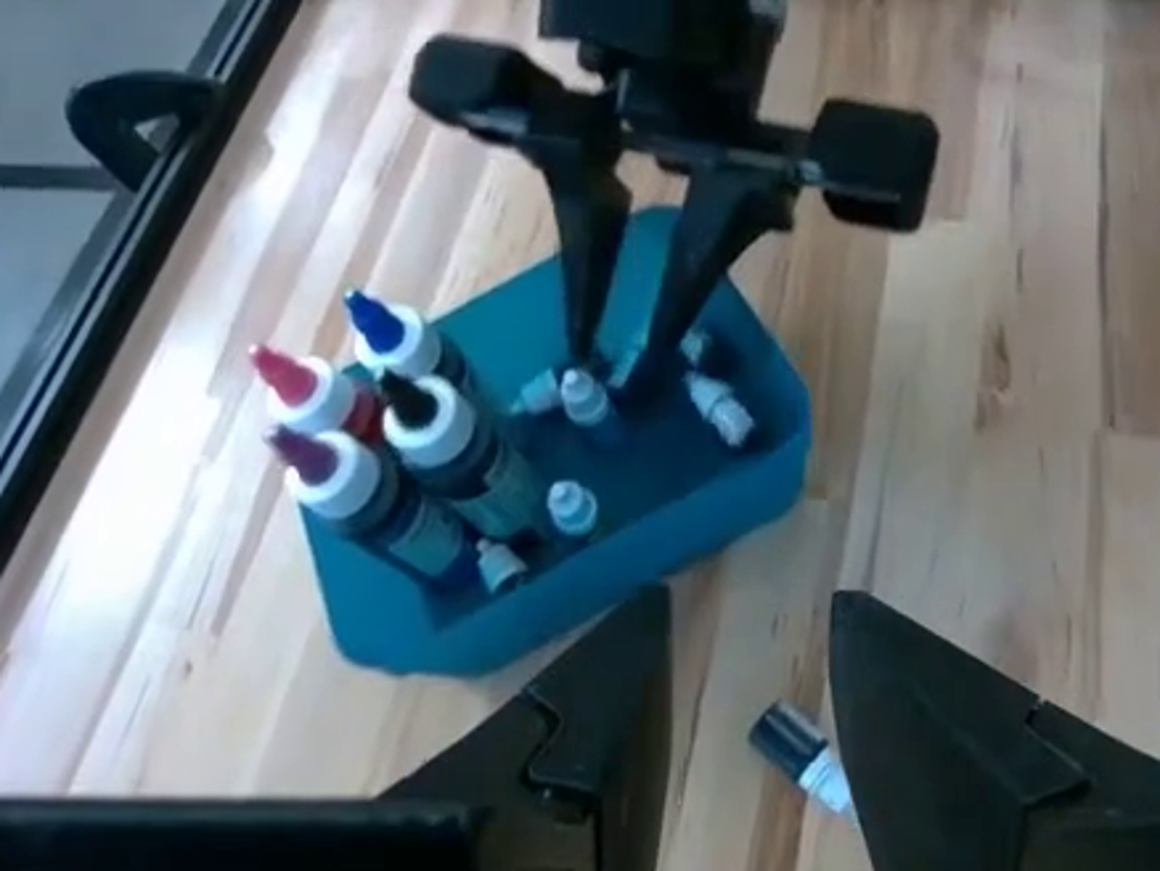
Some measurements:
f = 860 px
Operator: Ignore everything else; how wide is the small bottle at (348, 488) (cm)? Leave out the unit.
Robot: 3.0
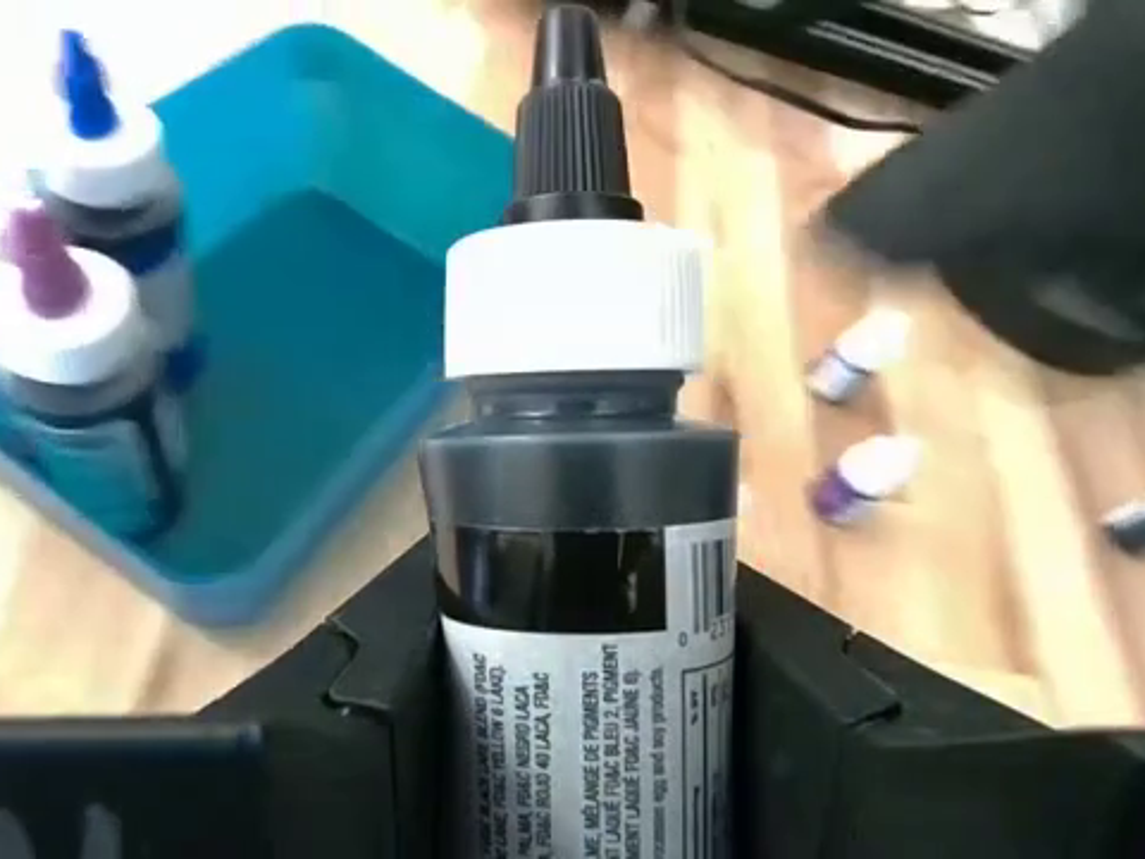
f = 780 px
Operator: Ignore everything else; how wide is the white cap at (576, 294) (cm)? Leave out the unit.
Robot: 1.4
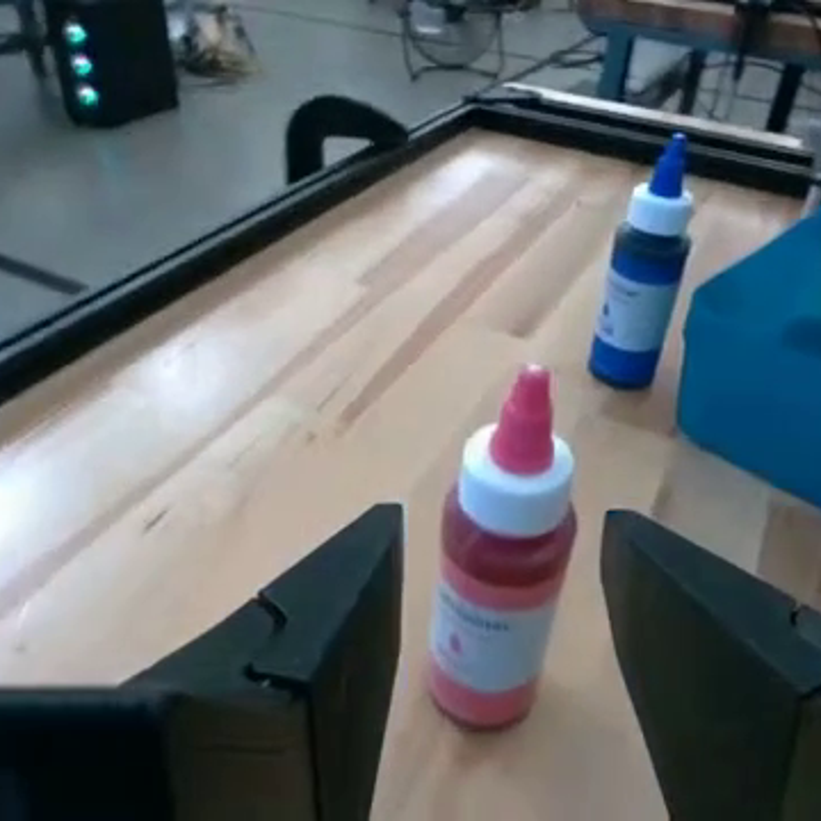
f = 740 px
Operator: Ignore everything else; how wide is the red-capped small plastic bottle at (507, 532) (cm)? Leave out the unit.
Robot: 3.2
